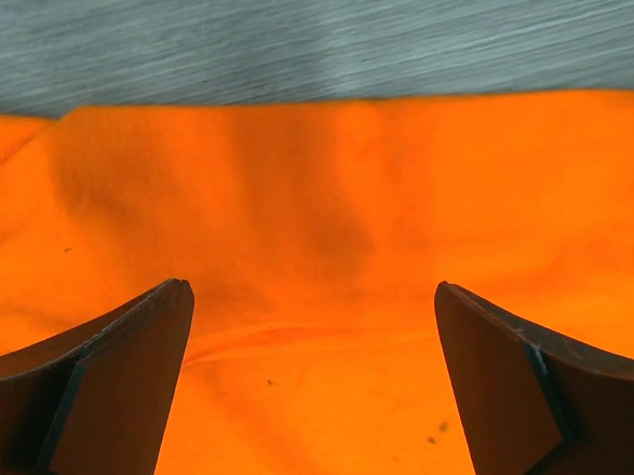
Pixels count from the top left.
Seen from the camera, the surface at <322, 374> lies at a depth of 20.5 centimetres.
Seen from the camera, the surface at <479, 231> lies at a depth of 19.1 centimetres.
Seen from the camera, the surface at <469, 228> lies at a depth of 19.1 centimetres.
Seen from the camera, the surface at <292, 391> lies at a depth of 20.6 centimetres.
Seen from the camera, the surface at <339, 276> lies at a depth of 19.4 centimetres.
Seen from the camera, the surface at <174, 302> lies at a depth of 13.3 centimetres.
